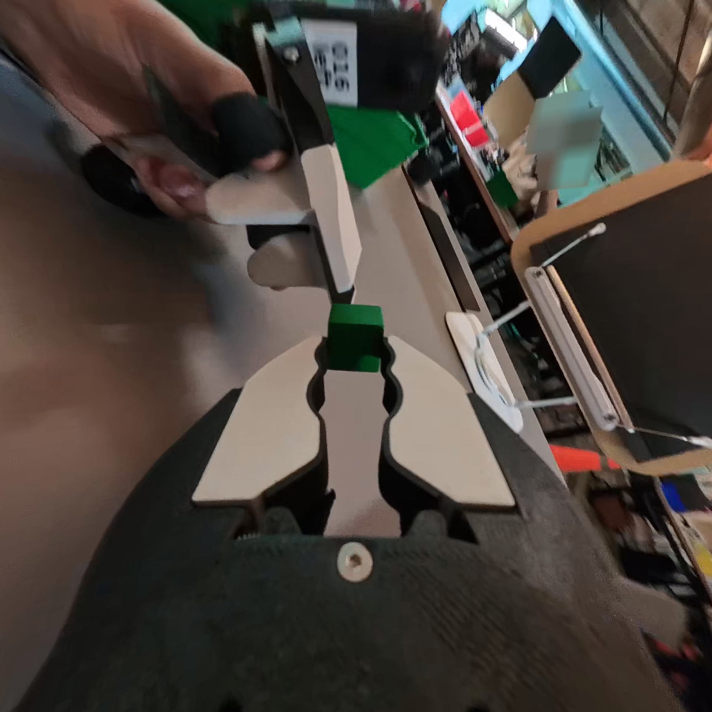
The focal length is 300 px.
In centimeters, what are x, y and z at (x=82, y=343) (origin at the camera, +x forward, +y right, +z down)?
(14.1, -12.9, -0.6)

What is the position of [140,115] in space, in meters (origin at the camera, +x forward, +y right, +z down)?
(0.147, -0.106, -0.119)

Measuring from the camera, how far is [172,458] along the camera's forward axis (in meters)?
0.07

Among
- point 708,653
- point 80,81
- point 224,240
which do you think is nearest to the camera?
point 80,81

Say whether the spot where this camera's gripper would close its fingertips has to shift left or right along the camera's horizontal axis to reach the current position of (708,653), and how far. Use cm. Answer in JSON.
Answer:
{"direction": "right", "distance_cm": 189.9}

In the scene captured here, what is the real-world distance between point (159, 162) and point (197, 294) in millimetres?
72

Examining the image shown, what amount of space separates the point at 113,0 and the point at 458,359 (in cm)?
44.8

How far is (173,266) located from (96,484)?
127 mm

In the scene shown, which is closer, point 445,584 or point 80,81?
point 445,584

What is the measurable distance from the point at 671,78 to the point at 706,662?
23.539 feet

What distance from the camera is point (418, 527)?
0.193 ft

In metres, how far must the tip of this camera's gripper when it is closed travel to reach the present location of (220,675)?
0.12

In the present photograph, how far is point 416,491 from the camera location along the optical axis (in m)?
0.07

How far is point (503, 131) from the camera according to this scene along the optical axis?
1700 millimetres

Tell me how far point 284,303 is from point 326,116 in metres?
0.14

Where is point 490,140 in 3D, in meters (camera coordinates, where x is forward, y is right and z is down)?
(1.796, 0.806, -1.296)

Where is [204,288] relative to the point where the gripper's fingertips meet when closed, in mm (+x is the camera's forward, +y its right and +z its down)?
(51, -100, -37)

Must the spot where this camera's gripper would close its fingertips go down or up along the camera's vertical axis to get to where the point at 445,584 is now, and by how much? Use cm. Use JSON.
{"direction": "down", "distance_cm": 4.4}

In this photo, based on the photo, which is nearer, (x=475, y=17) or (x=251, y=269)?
(x=251, y=269)

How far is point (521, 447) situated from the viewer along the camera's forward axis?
7.7 centimetres

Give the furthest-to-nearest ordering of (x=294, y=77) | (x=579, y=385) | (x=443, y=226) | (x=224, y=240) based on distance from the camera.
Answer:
(x=443, y=226) > (x=579, y=385) > (x=224, y=240) > (x=294, y=77)

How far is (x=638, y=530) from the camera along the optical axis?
383.9 centimetres

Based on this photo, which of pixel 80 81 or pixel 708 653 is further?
pixel 708 653

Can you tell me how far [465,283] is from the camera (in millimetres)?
637

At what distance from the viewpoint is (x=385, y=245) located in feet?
1.39

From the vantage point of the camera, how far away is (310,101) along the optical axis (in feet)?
0.38

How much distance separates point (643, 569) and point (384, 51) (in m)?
5.21
